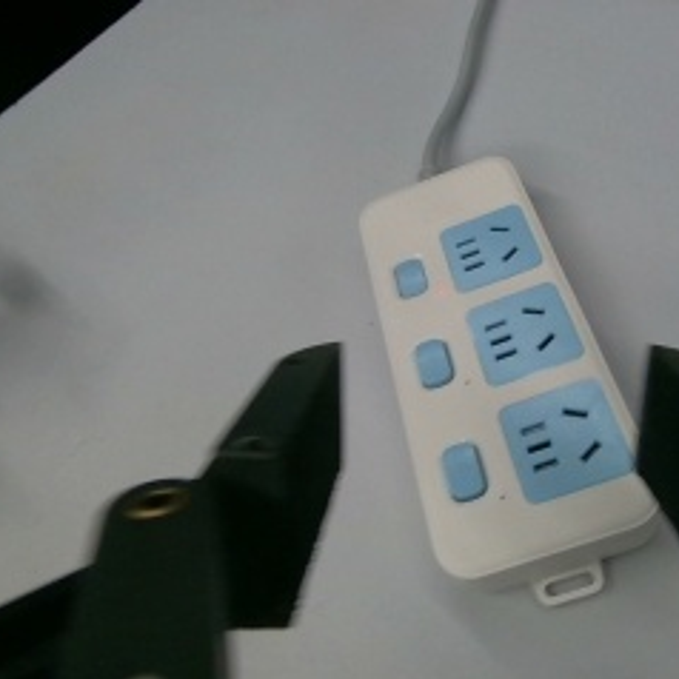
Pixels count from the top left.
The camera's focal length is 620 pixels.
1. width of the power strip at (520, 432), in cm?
6.8 centimeters.
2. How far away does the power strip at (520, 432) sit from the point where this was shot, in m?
0.198 meters.
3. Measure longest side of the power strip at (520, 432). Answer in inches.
6.8 inches.
